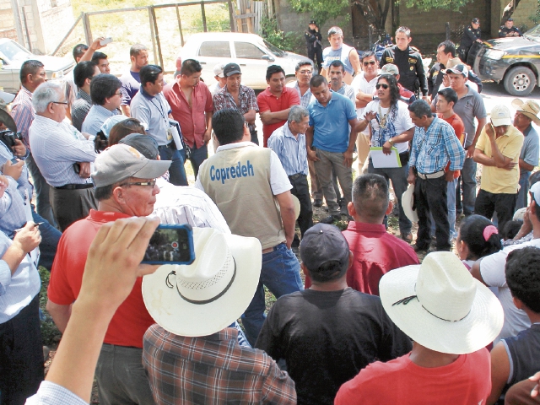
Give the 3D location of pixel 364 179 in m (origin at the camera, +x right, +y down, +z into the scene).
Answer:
(0.67, -0.17, 3.62)

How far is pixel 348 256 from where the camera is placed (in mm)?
2621

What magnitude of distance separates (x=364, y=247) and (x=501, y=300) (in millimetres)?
815

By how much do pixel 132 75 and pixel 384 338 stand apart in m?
5.76

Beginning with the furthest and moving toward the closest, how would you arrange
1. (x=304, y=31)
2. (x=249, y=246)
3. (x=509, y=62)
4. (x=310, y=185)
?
(x=304, y=31) → (x=509, y=62) → (x=310, y=185) → (x=249, y=246)

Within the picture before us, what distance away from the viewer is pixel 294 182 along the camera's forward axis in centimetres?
557

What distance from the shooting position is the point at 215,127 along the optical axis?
12.5ft

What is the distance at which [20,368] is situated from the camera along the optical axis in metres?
3.04

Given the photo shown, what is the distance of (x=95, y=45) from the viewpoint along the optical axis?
6.83m

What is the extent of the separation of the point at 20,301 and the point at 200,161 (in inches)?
151

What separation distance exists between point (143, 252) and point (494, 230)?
2.76 m

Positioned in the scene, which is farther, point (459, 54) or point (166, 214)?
point (459, 54)

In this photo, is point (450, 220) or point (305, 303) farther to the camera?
point (450, 220)

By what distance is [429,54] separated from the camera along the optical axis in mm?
18391

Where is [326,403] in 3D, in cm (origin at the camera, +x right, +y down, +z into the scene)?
(27, 96, 240)

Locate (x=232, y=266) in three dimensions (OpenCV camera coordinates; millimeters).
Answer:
(-162, 275, 2178)

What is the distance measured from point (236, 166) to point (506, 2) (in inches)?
740

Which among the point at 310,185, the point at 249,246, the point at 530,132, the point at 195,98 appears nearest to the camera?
the point at 249,246

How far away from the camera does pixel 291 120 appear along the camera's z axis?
5.48m

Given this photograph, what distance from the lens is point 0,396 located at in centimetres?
299

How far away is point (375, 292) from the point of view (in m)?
3.08

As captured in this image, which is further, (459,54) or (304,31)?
(304,31)

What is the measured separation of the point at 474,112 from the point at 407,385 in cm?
509
